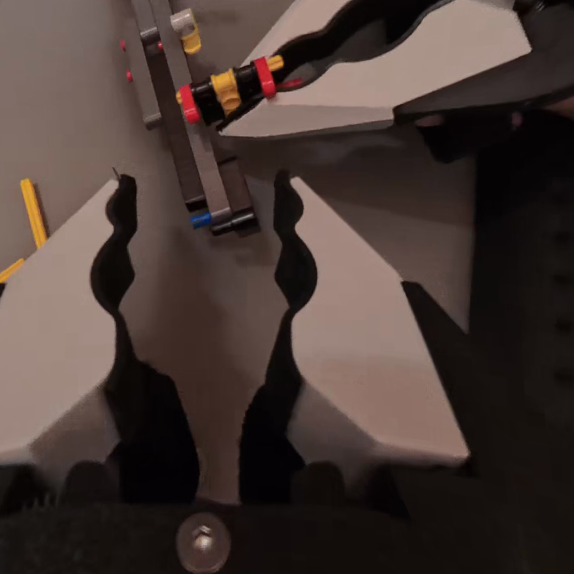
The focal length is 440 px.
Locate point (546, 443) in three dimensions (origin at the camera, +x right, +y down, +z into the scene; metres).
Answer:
(0.035, 0.021, 0.075)

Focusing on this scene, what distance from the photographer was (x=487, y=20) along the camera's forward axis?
138 mm

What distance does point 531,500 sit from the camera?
6.8 centimetres

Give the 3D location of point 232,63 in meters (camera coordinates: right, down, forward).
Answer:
(-0.029, -0.113, 0.207)

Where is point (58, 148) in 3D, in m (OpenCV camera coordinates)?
(-0.096, -0.059, 0.165)

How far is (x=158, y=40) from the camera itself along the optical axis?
0.166 metres

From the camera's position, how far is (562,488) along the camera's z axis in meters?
0.070

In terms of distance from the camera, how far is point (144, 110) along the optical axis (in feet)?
0.526

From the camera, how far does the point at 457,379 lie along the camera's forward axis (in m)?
0.082

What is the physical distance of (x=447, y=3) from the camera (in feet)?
0.461

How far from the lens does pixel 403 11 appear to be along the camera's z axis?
160mm

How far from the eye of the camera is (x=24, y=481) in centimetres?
5.8
